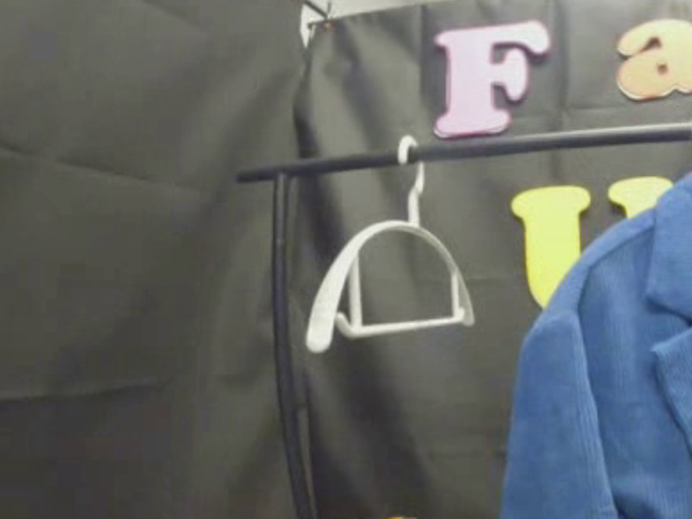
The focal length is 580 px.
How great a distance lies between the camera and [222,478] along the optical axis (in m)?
1.073

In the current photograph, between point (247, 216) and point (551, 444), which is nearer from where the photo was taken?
point (551, 444)

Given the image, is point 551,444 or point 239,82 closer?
point 551,444

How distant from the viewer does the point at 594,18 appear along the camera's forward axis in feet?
3.909

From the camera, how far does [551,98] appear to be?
3.904ft

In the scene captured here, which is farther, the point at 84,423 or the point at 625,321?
the point at 84,423

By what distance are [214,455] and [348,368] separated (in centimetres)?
36.1

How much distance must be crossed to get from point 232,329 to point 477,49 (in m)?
0.937

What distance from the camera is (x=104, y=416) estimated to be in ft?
2.942

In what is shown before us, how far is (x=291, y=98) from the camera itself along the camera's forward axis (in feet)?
4.749

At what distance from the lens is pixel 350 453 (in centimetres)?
120.1

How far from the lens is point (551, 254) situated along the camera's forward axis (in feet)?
3.627

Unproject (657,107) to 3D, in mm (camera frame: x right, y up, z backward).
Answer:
(665, 383, -1069)

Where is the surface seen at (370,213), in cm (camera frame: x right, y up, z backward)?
(5.3, 11.8, -129.1)

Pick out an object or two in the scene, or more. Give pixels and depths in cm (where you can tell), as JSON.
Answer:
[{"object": "blue corduroy jacket", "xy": [650, 468], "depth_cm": 35.7}, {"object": "empty white hanger", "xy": [387, 280]}]

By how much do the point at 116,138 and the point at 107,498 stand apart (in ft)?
2.331

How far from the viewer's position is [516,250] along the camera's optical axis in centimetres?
113.3

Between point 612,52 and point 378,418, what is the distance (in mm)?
1090
